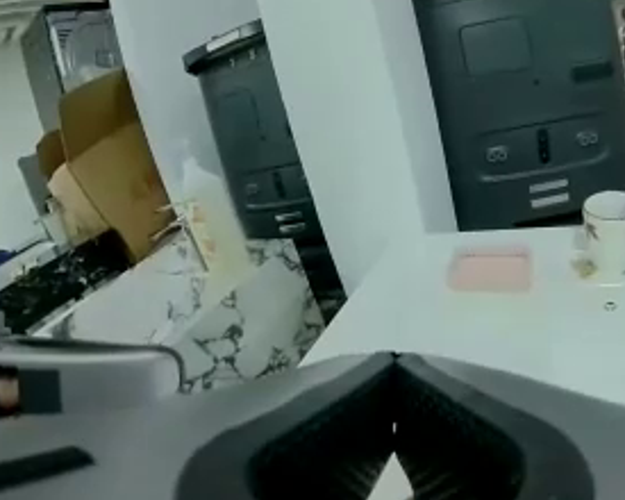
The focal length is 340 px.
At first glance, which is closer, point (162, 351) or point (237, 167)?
point (162, 351)

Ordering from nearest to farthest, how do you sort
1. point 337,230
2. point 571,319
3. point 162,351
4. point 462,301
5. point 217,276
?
point 162,351
point 571,319
point 462,301
point 337,230
point 217,276

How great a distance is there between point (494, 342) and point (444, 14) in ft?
2.238

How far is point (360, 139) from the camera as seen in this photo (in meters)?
0.553

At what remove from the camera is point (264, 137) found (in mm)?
1047

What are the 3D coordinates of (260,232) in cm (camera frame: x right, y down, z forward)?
(-18.7, -5.9, 125.2)

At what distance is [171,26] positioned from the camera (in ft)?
3.806

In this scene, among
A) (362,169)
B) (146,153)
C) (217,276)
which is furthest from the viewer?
(146,153)

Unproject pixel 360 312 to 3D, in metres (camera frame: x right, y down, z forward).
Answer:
(0.064, 0.087, 0.475)

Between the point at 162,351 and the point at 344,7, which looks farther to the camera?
the point at 344,7

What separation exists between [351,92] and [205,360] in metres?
0.500

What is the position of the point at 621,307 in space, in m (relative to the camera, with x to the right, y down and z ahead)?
(0.361, 0.087, 0.308)

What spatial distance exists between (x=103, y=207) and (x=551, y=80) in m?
1.516

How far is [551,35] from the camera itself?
1.757 ft

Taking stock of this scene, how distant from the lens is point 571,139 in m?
0.626

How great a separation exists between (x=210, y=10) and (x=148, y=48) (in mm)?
365

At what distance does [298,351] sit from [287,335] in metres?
0.057

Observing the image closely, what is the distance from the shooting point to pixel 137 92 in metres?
1.175

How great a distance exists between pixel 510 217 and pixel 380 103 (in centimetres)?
49.9

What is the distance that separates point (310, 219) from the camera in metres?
1.118

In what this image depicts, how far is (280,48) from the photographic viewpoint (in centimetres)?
54.4

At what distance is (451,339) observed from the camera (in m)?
0.394

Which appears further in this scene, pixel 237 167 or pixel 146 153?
pixel 146 153
